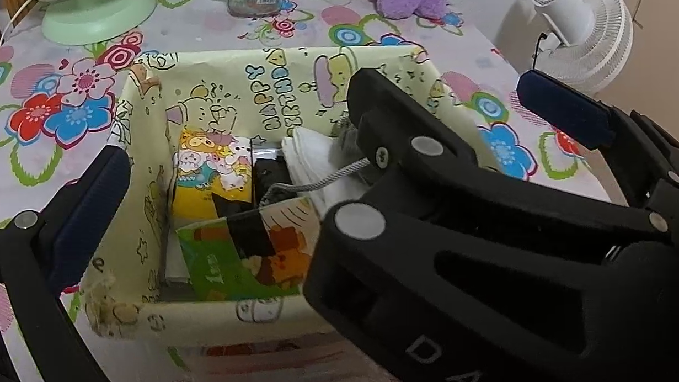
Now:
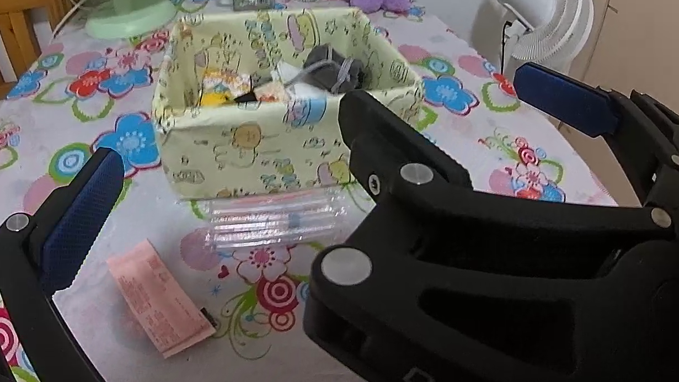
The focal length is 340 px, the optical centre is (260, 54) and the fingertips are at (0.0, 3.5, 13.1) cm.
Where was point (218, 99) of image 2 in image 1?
[201, 199]
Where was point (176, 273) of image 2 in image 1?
out of view
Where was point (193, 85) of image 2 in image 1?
[164, 158]
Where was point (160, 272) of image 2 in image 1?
out of view
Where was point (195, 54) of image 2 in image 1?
[166, 110]
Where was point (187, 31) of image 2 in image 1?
[153, 80]
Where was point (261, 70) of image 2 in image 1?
[268, 132]
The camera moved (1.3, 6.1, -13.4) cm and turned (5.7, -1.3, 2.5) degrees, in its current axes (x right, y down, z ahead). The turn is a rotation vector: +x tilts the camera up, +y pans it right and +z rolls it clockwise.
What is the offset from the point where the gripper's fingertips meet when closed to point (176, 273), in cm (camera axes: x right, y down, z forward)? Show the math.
In image 1: out of view, so can't triangulate
Depth ~ 20.1 cm
Right of the camera ~ -6.1 cm
Down from the camera ~ 15.6 cm
From the fingertips = (right, down, depth) - fingertips = (-6.1, 15.6, 20.1) - (0.0, 3.5, 13.1) = (-6.1, 12.1, 7.0) cm
Between the fingers? no
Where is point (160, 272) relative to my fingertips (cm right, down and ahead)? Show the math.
In image 1: out of view, so can't triangulate
Depth ~ 19.2 cm
Right of the camera ~ -6.9 cm
Down from the camera ~ 15.1 cm
From the fingertips = (right, down, depth) - fingertips = (-6.9, 15.1, 19.2) - (0.0, 3.5, 13.1) = (-6.9, 11.6, 6.1) cm
Between the fingers? no
